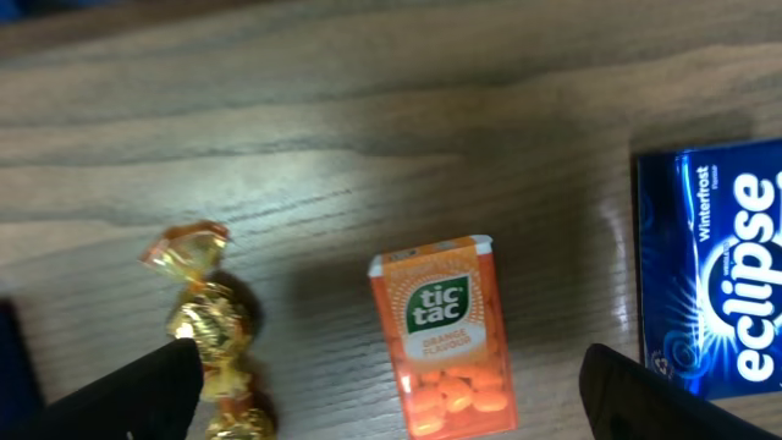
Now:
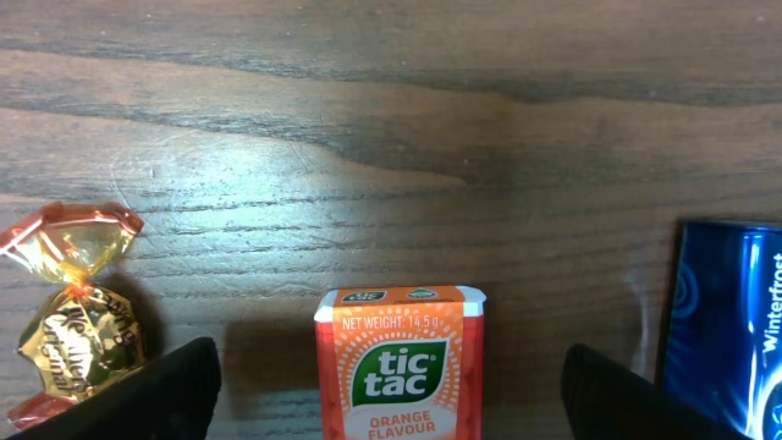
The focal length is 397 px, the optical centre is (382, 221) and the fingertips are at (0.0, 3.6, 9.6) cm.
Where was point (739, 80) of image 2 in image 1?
[663, 36]
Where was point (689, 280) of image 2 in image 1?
[646, 200]
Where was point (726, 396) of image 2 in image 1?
[681, 279]
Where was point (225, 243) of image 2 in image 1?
[291, 235]
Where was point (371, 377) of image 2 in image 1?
[418, 310]
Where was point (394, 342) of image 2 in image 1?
[430, 283]
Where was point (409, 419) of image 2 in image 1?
[451, 337]
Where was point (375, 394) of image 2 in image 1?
[423, 322]
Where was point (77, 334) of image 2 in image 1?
[205, 314]
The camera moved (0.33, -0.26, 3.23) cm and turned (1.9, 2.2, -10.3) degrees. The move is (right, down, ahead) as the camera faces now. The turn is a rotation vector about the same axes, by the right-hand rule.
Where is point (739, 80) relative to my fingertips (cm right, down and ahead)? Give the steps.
In image 1: (663, 36)
Lens distortion: small
Without the rotation = (663, 36) rotated by (-1.9, -2.2, 10.3) degrees = (663, 106)
Shift in x = 663 - 739 = -76 px
Pixels from centre = 663 - 382 = 281 px
Depth = (focal length * move right - pixels from centre * move ahead) / shift = (397 * 0.33 - 281 * 3.23) / (-76) = (131.01 - 907.63) / (-76) = -776.62 / (-76) = 10.2 cm
Right of the camera = (x - centre x) * depth / focal length = (739 - 382) * 10.2 / 397 = 9.2 cm
Down from the camera = (y - centre y) * depth / focal length = (80 - 221) * 10.2 / 397 = -3.6 cm
Offset = (right, down, depth) - fingertips = (9.2, -3.6, 10.2) - (0.0, 3.6, 9.6) = (9.2, -7.2, 0.6) cm
Is that point where the fingertips would close? no
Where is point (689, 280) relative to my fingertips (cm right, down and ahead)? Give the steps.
In image 1: (646, 200)
Lens distortion: small
Without the rotation = (646, 200) rotated by (-1.9, -2.2, 10.3) degrees = (623, 259)
Shift in x = 623 - 689 = -66 px
Pixels from centre = 623 - 382 = 241 px
Depth = (focal length * move right - pixels from centre * move ahead) / shift = (397 * 0.33 - 241 * 3.23) / (-66) = (131.01 - 778.43) / (-66) = -647.42 / (-66) = 9.8 cm
Right of the camera = (x - centre x) * depth / focal length = (689 - 382) * 9.8 / 397 = 7.6 cm
Down from the camera = (y - centre y) * depth / focal length = (280 - 221) * 9.8 / 397 = 1.5 cm
Offset = (right, down, depth) - fingertips = (7.6, 1.5, 9.8) - (0.0, 3.6, 9.6) = (7.6, -2.1, 0.2) cm
Is that point where the fingertips would close? no
